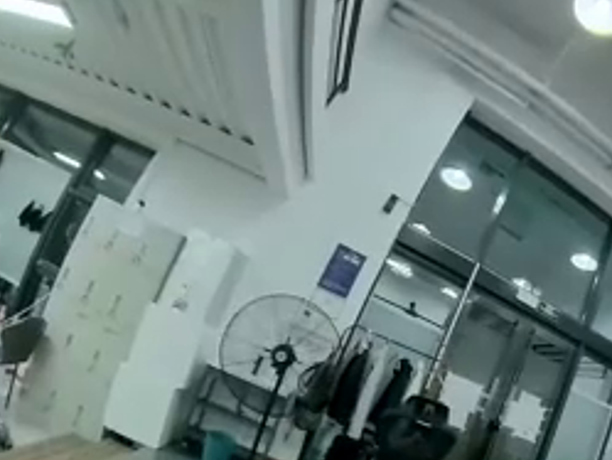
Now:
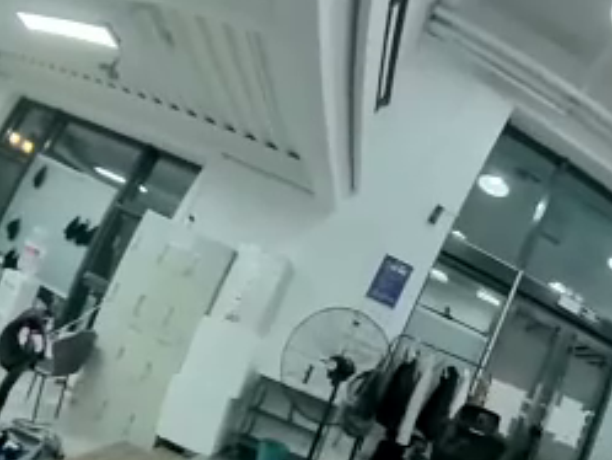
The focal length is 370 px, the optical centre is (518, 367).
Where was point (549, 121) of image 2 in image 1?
[510, 114]
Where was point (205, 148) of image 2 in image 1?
[159, 133]
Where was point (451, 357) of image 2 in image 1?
[404, 350]
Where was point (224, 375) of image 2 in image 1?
[172, 364]
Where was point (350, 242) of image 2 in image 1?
[302, 230]
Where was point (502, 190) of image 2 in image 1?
[465, 184]
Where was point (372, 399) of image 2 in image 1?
[323, 392]
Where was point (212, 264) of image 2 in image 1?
[160, 250]
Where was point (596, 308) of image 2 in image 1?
[554, 303]
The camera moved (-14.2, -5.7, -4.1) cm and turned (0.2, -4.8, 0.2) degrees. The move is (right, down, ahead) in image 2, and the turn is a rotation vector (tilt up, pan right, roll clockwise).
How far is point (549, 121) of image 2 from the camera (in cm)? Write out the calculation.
Same point in image 1: (510, 114)
Lens distortion: too large to triangulate
Depth ~ 409.8 cm
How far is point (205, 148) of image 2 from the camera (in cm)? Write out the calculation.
Same point in image 1: (159, 133)
Lens distortion: too large to triangulate
Depth ~ 262.5 cm
